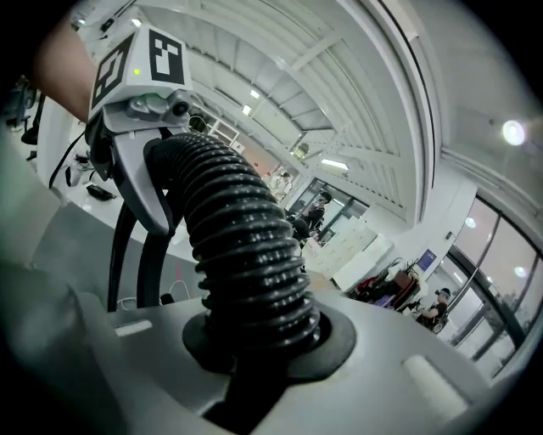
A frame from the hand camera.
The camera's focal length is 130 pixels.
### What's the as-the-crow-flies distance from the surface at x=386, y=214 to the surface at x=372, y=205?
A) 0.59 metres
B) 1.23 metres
A)

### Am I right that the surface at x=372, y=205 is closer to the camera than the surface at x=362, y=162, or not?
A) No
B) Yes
A)

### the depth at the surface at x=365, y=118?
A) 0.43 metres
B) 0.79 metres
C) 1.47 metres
C)

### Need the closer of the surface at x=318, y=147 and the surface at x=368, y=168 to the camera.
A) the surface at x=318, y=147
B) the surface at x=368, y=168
B)

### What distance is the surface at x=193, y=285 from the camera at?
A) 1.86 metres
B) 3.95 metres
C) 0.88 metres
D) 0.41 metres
C)

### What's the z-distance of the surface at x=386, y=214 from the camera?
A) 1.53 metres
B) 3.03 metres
B)

